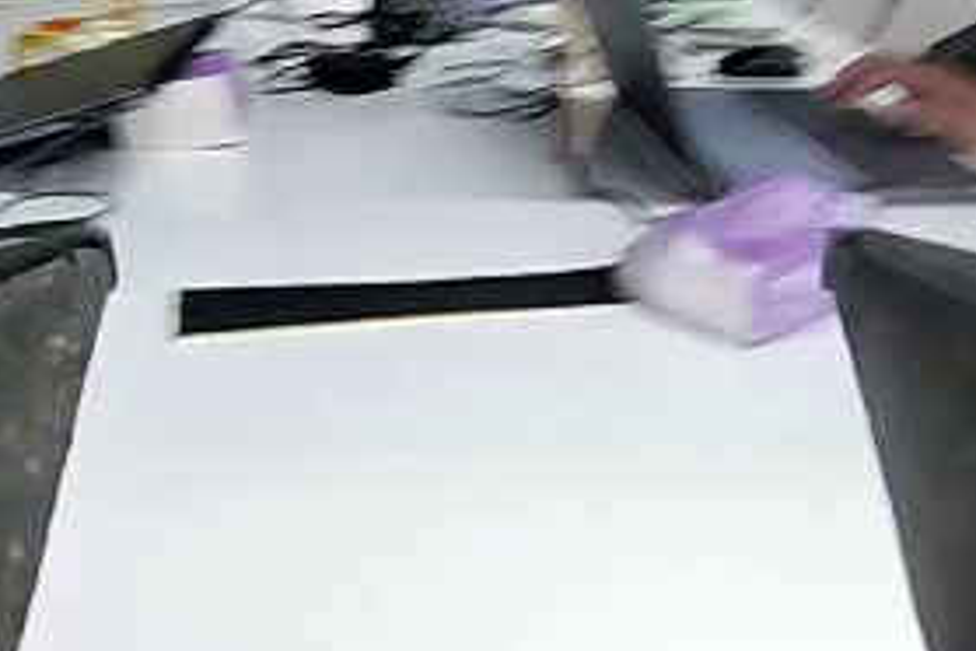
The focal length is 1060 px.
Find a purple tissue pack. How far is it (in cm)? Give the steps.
Pixel: (739, 253)
Edges: (709, 335), (773, 176)
Span in the image = sqrt((773 - 709)**2 + (335 - 176)**2) = 171 px
Physical span ~ 9.9 cm
Depth = focal length * physical span / span in the image = 1060 * 9.9 / 171 = 61.4 cm
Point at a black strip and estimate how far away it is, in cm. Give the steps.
Pixel: (400, 302)
Edges: (179, 313), (615, 287)
Span in the image = sqrt((615 - 179)**2 + (313 - 287)**2) = 437 px
Physical span ~ 25.0 cm
Depth = focal length * physical span / span in the image = 1060 * 25.0 / 437 = 60.6 cm
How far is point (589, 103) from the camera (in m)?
1.016
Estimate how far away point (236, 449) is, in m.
0.463
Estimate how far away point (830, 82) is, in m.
1.014
